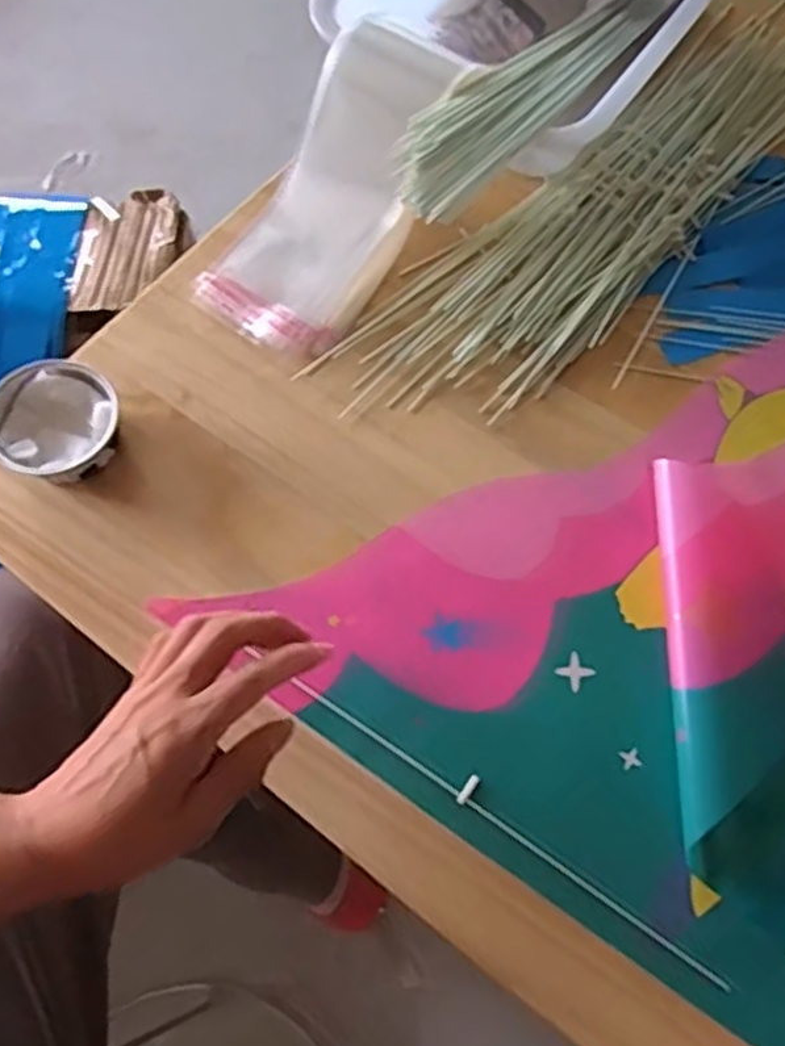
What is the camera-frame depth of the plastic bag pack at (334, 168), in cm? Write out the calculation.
Edges: (430, 40), (255, 341)
Physical size parallel to the image plane ~ 25.1 cm
Size in the image = sqrt((430 - 255)**2 + (341 - 40)**2) = 348 px
Focal length ~ 890 px
Depth = focal length * physical size / size in the image = 890 * 25.1 / 348 = 64.2 cm
